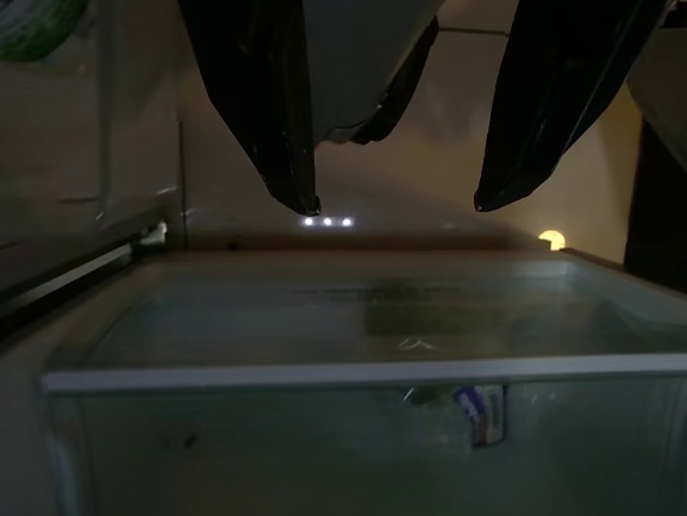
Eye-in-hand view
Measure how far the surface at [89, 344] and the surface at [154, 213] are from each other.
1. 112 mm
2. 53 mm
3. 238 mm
3
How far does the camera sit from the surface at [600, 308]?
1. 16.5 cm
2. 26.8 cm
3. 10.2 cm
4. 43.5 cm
4
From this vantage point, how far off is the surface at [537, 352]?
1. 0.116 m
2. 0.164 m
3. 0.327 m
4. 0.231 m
3
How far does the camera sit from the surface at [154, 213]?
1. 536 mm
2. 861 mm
1
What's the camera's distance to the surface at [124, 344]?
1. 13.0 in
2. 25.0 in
1
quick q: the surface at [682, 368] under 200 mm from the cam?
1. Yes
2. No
2
